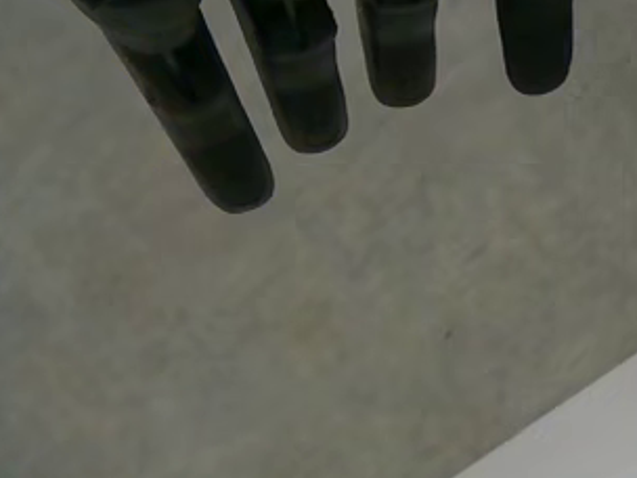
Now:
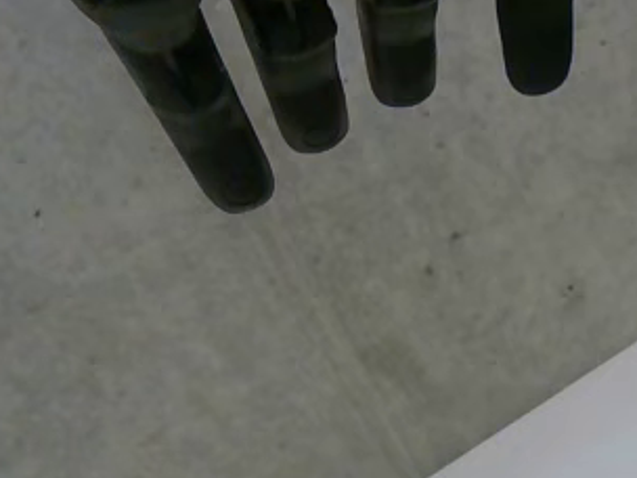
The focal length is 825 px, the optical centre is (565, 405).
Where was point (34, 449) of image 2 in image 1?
[380, 264]
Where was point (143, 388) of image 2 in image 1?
[467, 206]
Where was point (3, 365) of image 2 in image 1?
[351, 185]
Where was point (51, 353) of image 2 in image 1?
[389, 173]
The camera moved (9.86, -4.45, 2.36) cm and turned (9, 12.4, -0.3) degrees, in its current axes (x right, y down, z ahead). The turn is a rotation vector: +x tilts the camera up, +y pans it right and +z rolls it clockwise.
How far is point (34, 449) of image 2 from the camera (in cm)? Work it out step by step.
In image 1: (380, 264)
Lens distortion: too large to triangulate
Depth by eye ≈ 58.0 cm
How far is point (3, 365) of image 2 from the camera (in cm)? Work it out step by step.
In image 1: (351, 185)
Lens distortion: too large to triangulate
Depth by eye ≈ 57.1 cm
